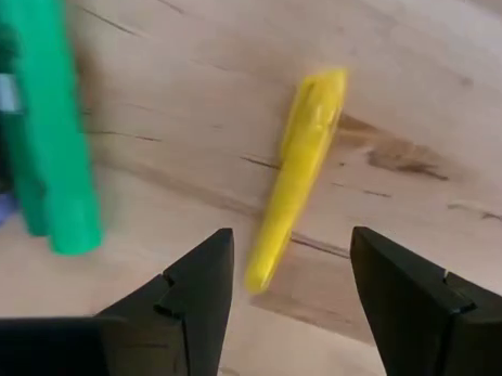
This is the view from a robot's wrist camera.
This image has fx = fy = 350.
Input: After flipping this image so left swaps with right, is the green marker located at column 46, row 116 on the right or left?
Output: right
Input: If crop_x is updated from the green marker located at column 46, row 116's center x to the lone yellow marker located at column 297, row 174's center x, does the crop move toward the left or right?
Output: right
